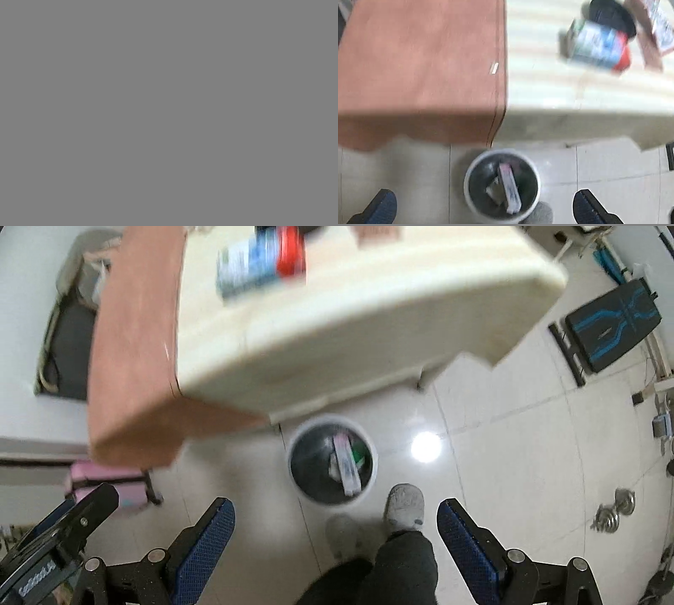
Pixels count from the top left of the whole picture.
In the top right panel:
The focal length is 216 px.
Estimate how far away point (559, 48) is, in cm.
25.3
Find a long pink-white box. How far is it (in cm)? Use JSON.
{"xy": [510, 188], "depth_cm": 70.3}
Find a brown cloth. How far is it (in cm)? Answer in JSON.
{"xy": [426, 23], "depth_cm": 26.4}
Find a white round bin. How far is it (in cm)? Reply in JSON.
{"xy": [475, 205], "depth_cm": 65.0}
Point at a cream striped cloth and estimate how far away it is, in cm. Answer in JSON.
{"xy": [551, 66], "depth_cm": 24.7}
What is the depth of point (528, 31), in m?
0.259
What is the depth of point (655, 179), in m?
0.898
